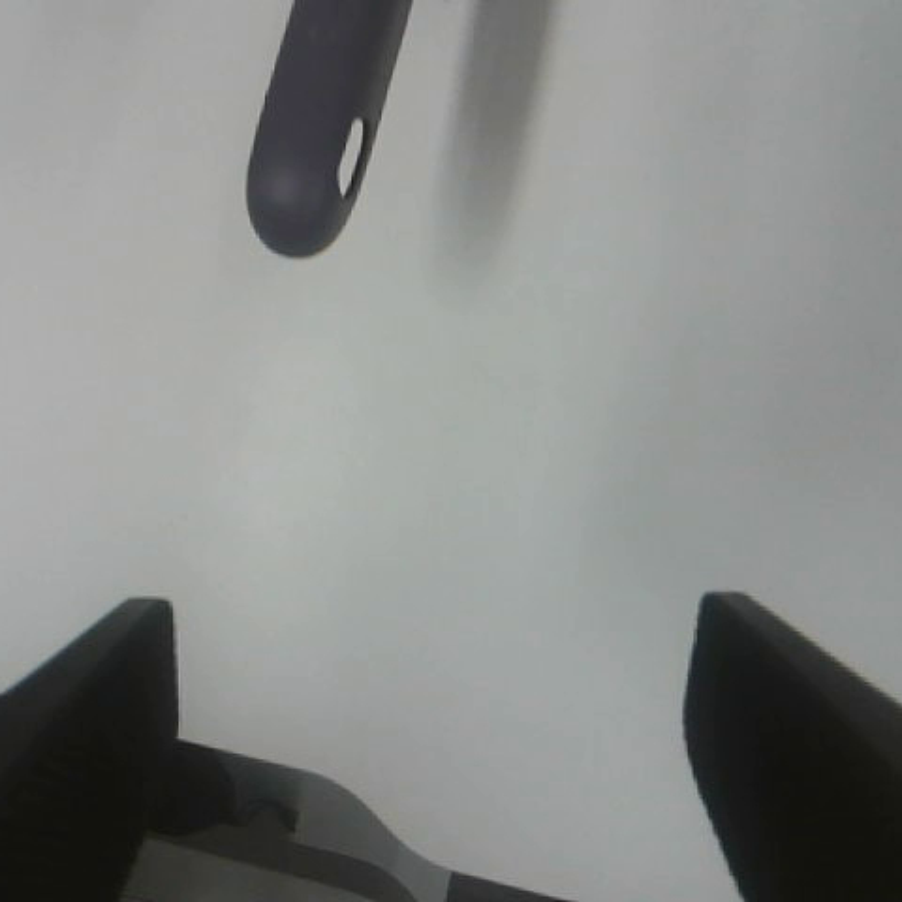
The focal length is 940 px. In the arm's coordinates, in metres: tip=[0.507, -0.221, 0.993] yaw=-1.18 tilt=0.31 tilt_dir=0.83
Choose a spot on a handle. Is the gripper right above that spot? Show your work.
Handle: at (335, 66)
Going straight down, the gripper lands at: (500, 446)
Offset right in the picture ~ -0.039 m
Offset up in the picture ~ 0.110 m
Picture right, in the arm's axes = (cos(yaw), sin(yaw)) = (cos(-1.18), sin(-1.18)) = (0.381, -0.925)
Picture up, in the arm's axes = (-sin(yaw), cos(yaw)) = (0.925, 0.381)
Move = offset right * picture right + offset up * picture up = -0.039 * (0.381, -0.925) + 0.110 * (0.925, 0.381) = (0.087, 0.078) m
Goal = tip + move = (0.507, -0.221) + (0.087, 0.078) = (0.594, -0.143) m
Distance to move = sqrt(0.087**2 + 0.078**2) = 0.117 m
Lined up (within 0.02 m)? 0.117 >= 0.02, so no
